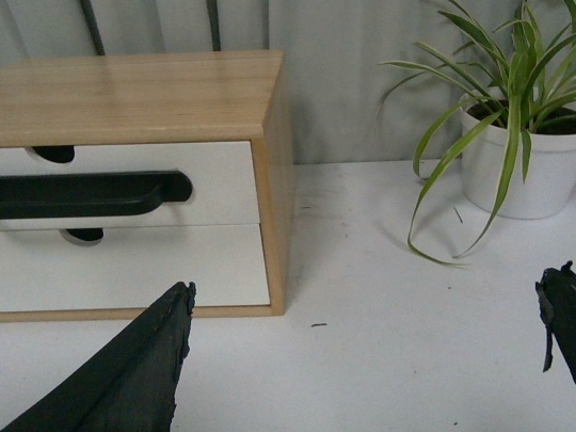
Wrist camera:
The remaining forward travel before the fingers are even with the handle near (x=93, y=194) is 20.4 centimeters.
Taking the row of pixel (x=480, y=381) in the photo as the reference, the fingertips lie above it.
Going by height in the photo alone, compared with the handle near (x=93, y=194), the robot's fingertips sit lower.
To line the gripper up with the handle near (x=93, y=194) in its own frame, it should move 17.8 centimeters left and 9.8 centimeters down.
